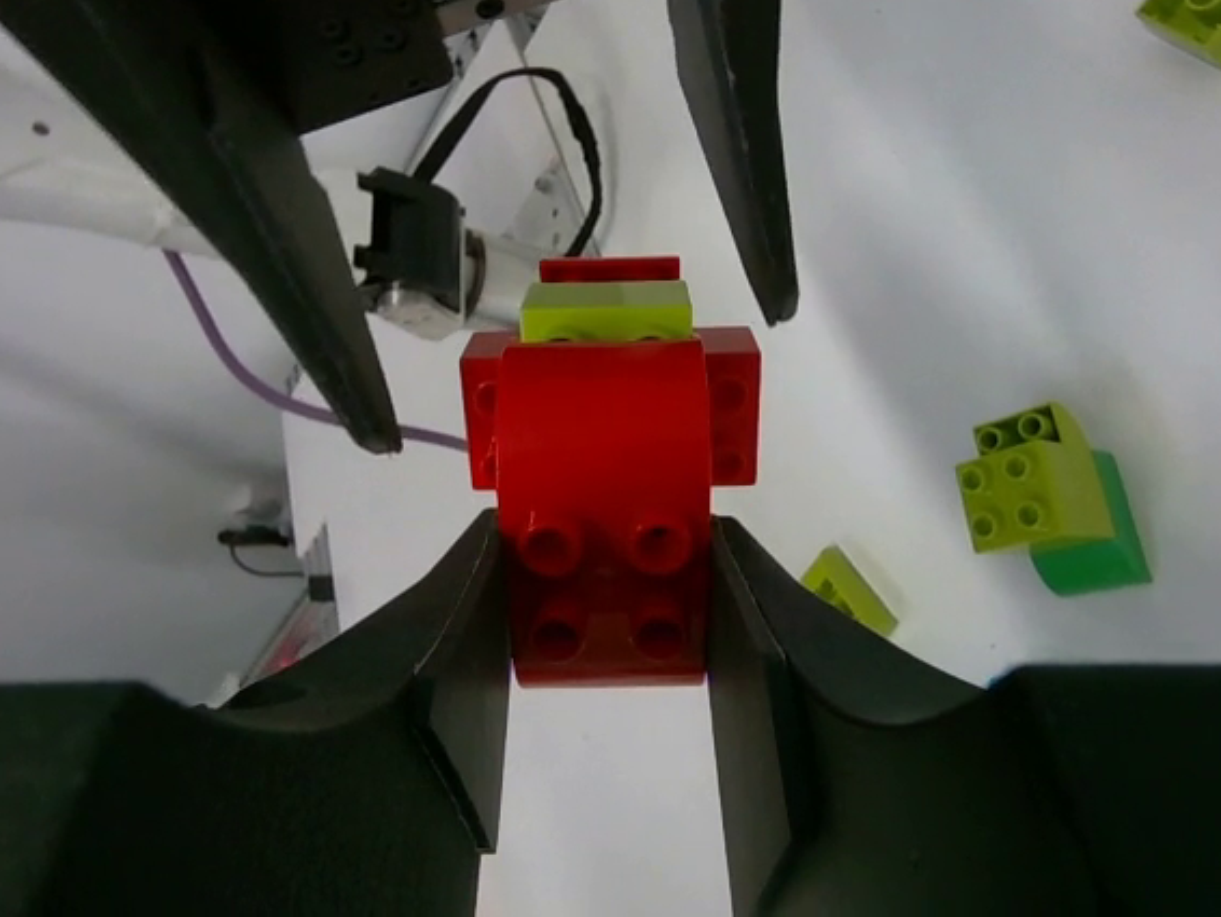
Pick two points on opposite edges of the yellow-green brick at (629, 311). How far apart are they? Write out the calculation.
Physical size ≈ 3.0 cm
Endpoints: (523, 311), (691, 311)
Apparent size = 691 - 523 = 168 px
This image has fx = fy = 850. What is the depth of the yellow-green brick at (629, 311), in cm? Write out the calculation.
Distance = focal length × physical size / apparent size = 850 × 3.0 / 168 = 15.2 cm
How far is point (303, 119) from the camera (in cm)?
18.8
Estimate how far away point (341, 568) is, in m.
0.89
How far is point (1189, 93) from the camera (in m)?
0.30
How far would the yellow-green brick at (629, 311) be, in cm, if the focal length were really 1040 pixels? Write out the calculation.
Distance = focal length × physical size / apparent size = 1040 × 3.0 / 168 = 18.6 cm
